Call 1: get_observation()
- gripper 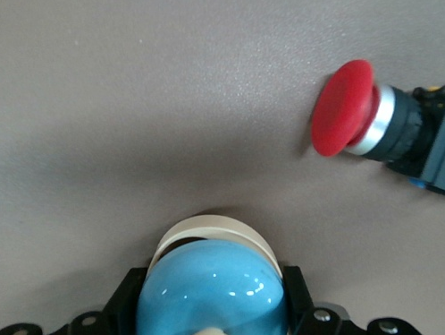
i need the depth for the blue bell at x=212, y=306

11.8 cm.

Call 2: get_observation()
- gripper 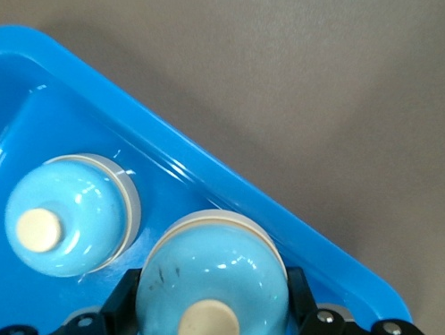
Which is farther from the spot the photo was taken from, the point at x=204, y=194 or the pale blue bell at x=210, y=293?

The point at x=204, y=194.

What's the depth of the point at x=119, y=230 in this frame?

17.5 cm.

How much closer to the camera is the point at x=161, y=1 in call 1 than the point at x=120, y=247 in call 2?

4.2 cm.

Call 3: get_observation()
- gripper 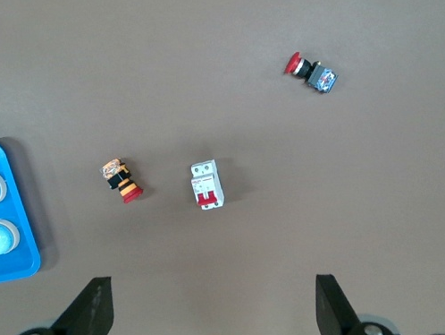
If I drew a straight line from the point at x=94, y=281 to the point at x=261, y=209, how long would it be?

49.5 cm.

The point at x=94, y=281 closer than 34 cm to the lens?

Yep.

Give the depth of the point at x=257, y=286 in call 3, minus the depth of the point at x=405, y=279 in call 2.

47.4 cm.

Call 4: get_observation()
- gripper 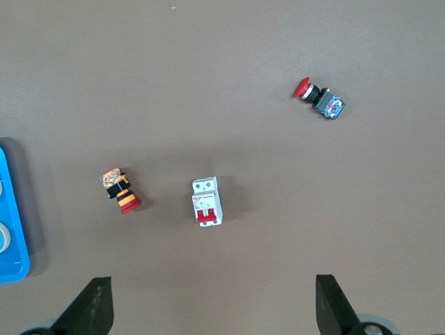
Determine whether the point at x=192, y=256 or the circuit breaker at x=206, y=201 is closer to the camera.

The circuit breaker at x=206, y=201.

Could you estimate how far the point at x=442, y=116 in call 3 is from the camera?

56.1 cm.

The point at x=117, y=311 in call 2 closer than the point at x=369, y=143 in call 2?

Yep.

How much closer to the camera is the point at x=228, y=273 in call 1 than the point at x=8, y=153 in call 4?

51.4 cm.

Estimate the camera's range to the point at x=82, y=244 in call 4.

65.7 cm.

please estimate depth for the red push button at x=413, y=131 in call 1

11.9 cm.

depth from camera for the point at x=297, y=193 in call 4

60.6 cm.

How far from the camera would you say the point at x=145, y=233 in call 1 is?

15.6 cm.

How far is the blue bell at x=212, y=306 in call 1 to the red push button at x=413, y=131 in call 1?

9.3 cm.

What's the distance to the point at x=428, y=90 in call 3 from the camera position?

55.5 cm.

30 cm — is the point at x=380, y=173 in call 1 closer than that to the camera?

Yep.

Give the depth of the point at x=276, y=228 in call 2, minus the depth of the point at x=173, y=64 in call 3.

-42.5 cm.

